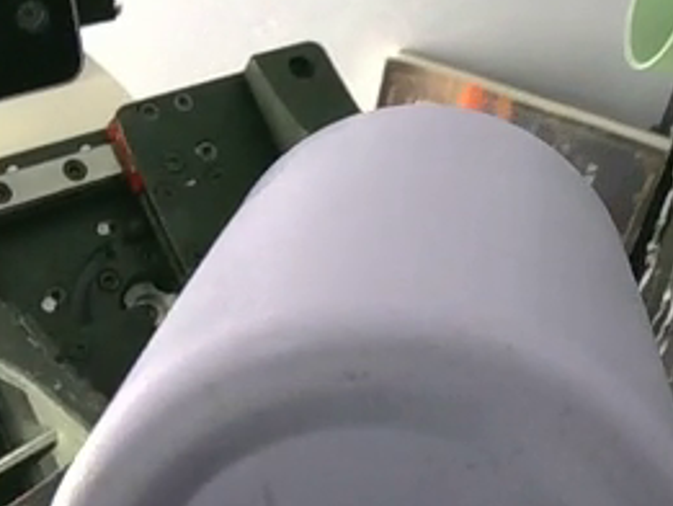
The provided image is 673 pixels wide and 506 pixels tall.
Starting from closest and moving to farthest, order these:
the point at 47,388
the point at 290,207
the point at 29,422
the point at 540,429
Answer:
the point at 540,429, the point at 290,207, the point at 47,388, the point at 29,422

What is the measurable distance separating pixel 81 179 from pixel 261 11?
0.486m

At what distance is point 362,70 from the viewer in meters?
0.746

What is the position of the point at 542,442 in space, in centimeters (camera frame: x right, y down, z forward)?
(1.6, 1.4, 7.6)

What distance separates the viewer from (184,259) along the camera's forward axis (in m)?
0.262

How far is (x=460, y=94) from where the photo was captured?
2.359ft

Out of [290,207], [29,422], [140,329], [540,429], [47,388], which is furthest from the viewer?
[140,329]

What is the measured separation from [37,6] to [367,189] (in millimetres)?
194

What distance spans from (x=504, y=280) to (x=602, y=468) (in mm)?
19

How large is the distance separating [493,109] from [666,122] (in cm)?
13.0

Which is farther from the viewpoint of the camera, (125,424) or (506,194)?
(506,194)

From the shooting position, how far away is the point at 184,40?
739mm

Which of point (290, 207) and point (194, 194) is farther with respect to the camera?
point (194, 194)

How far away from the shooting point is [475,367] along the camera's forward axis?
2.96 inches

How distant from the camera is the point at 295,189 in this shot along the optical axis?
0.118 metres

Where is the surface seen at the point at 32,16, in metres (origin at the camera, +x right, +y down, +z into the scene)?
(-0.079, -0.062, 0.276)

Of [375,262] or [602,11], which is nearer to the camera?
[375,262]

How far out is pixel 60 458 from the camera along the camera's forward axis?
19.7 centimetres

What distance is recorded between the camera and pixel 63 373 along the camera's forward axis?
0.636ft

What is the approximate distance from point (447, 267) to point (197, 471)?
27 mm

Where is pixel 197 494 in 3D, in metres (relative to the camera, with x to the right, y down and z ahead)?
(-0.011, 0.019, 0.078)

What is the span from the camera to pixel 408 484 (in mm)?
76

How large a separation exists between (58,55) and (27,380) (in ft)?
0.396
